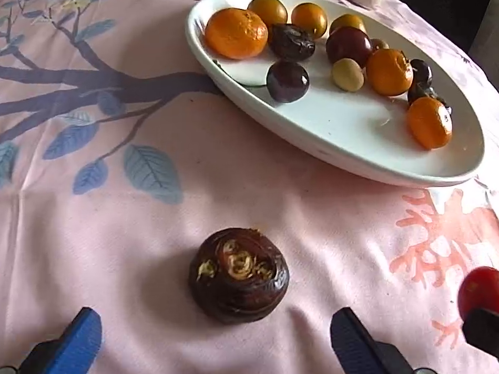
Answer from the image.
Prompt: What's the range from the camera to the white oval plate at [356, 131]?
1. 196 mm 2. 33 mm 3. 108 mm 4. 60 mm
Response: 1.

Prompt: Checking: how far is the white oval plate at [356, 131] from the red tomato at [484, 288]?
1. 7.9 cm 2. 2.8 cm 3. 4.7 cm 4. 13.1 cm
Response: 4.

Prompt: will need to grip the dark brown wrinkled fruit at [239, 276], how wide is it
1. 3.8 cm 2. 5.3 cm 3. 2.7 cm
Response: 1.

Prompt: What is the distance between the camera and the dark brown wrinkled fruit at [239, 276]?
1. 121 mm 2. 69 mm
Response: 1.

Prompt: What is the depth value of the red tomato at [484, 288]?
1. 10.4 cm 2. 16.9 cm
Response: 1.

